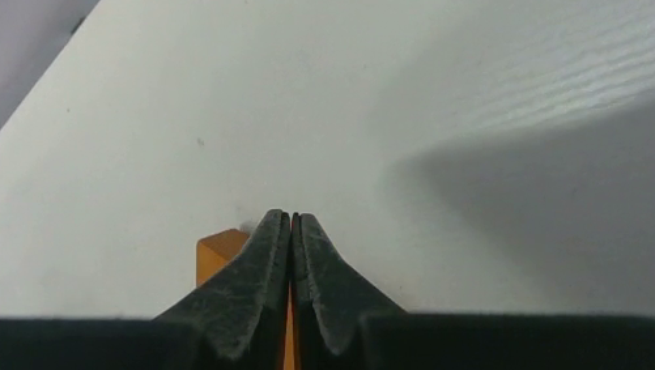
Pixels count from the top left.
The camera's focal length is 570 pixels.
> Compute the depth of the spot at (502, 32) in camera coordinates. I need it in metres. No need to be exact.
~0.14 m
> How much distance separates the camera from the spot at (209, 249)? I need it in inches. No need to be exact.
~9 in
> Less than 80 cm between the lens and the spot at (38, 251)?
yes
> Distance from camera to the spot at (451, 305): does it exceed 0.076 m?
yes
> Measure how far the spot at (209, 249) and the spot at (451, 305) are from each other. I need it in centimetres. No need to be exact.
~9 cm
